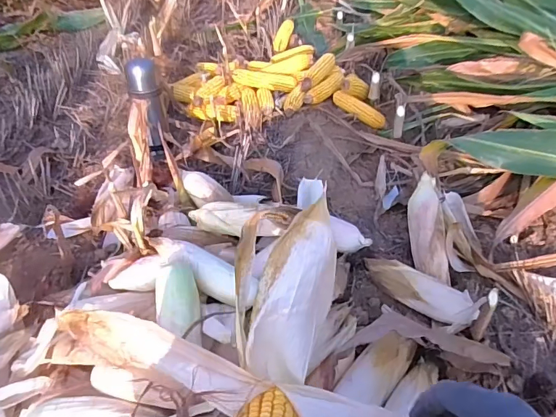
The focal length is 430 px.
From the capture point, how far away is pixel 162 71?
162.6cm

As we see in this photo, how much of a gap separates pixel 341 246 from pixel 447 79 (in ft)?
2.39

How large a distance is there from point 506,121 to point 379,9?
3.310ft

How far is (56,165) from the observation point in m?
1.24

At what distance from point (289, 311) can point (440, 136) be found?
110.5cm

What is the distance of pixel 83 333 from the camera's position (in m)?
0.35

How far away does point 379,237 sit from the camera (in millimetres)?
996

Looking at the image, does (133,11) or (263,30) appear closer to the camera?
(263,30)

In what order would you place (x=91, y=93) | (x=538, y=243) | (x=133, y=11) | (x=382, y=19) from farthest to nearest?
(x=133, y=11)
(x=382, y=19)
(x=91, y=93)
(x=538, y=243)

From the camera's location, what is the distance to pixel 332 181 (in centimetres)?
113.7

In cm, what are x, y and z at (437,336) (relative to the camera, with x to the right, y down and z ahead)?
(26.6, 21.4, 71.1)

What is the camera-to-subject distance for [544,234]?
1.01m

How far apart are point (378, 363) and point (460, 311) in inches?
8.06

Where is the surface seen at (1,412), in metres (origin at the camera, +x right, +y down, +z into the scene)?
(-0.438, 0.323, 0.676)

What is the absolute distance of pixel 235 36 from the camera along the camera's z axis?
195.2 centimetres

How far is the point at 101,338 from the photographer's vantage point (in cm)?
36.0

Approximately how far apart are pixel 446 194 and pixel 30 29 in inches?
78.90

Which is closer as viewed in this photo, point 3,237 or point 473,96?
point 3,237

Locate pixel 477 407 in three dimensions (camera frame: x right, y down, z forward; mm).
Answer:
(158, 157, 337)

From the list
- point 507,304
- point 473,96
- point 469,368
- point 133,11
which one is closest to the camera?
point 469,368

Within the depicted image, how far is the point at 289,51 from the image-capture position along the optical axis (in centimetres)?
177.9

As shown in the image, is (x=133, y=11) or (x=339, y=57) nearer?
(x=339, y=57)

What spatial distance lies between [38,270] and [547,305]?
3.582ft
